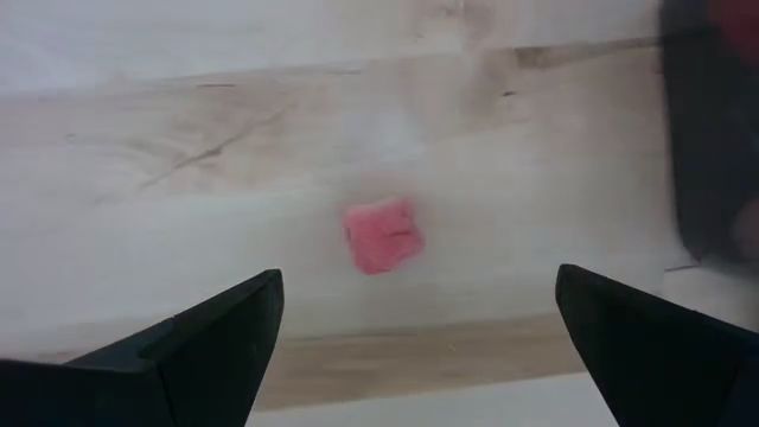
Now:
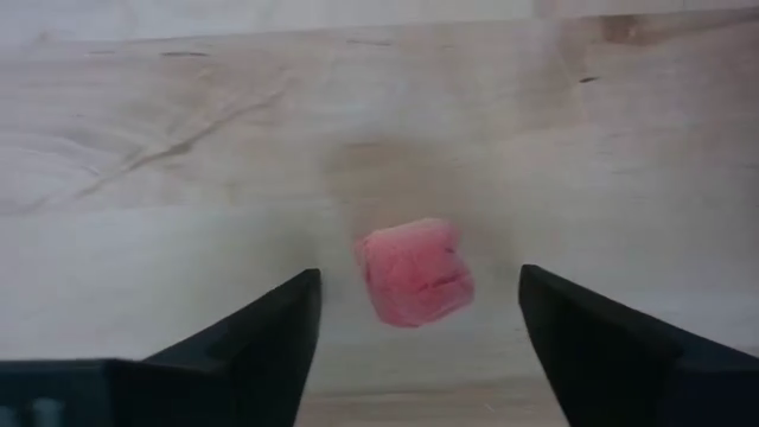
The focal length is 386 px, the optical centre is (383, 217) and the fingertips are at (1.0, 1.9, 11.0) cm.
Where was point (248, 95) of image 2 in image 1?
[261, 113]
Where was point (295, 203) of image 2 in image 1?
[297, 189]
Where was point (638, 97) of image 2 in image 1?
[547, 107]
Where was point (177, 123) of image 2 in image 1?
[209, 135]
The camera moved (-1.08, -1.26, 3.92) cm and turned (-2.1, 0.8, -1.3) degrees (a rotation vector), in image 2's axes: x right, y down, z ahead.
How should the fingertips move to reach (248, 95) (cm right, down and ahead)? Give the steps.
Same point in image 1: (261, 113)
Lens distortion: small
With the camera's turn undone = (261, 113) rotated by (2.1, -0.8, 1.3) degrees = (256, 94)
Disparity in x = 256 - 248 = 8 px, too small to triangulate
Depth by eye ~ 10.5 cm
Right of the camera = (x - centre x) * depth / focal length = (248 - 383) * 10.5 / 386 = -3.7 cm
Down from the camera = (y - centre y) * depth / focal length = (95 - 217) * 10.5 / 386 = -3.3 cm
From the fingertips = (right, down, depth) - fingertips = (-3.7, -3.3, 10.5) - (1.0, 1.9, 11.0) = (-4.7, -5.2, -0.5) cm
Between the fingers? no
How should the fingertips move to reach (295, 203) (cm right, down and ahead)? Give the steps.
Same point in image 1: (297, 189)
Lens distortion: small
With the camera's turn undone = (297, 189) rotated by (2.1, -0.8, 1.3) degrees = (292, 173)
Disparity in y = 173 - 203 = -30 px
Pixels from centre = 173 - 217 = -44 px
Depth = (focal length * move down - pixels from centre * move ahead) / disparity = (386 * (-1.26) - (-44) * 3.92) / (-30) = (-486.36 - (-172.48)) / (-30) = -313.88 / (-30) = 10.5 cm
Right of the camera = (x - centre x) * depth / focal length = (295 - 383) * 10.5 / 386 = -2.4 cm
Down from the camera = (y - centre y) * depth / focal length = (203 - 217) * 10.5 / 386 = -0.4 cm
From the fingertips = (right, down, depth) - fingertips = (-2.4, -0.4, 10.5) - (1.0, 1.9, 11.0) = (-3.4, -2.3, -0.5) cm
Between the fingers? no
